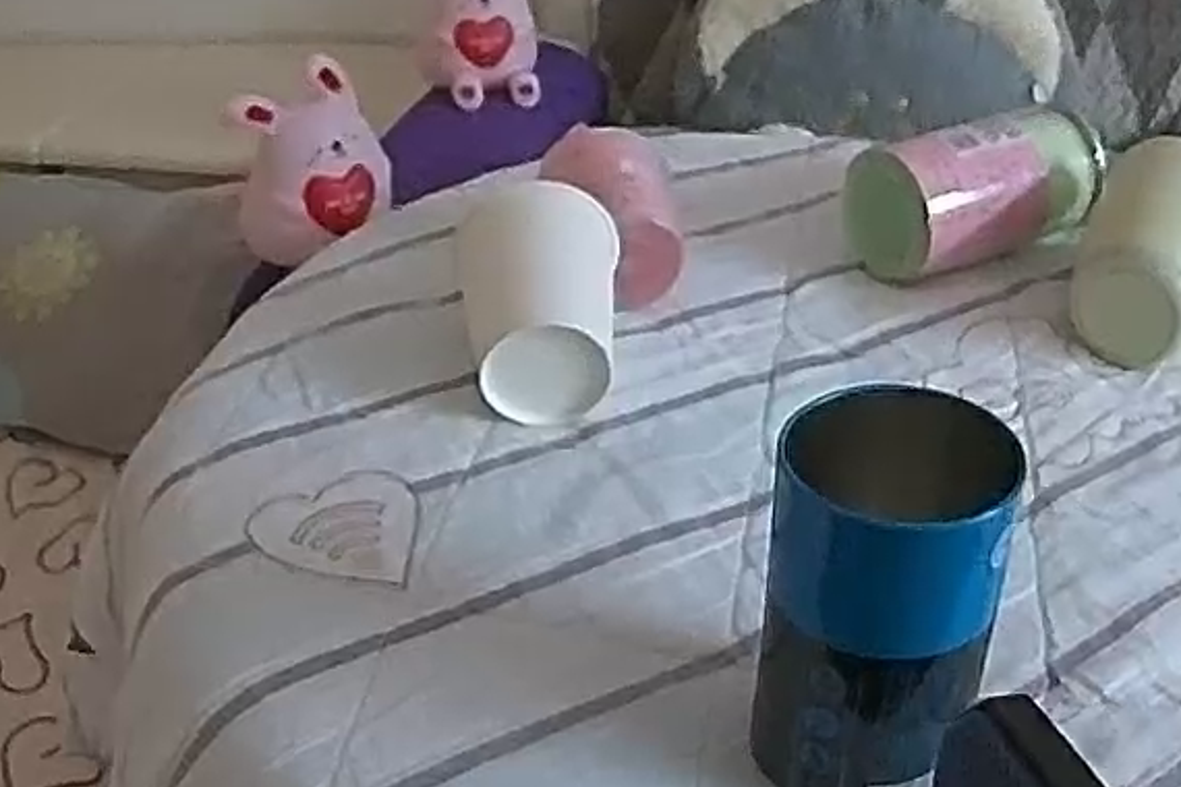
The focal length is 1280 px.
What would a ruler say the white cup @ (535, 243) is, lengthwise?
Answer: 0.105 m
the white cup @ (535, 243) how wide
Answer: 0.060 m
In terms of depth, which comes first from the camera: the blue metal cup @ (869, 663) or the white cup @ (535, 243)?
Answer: the blue metal cup
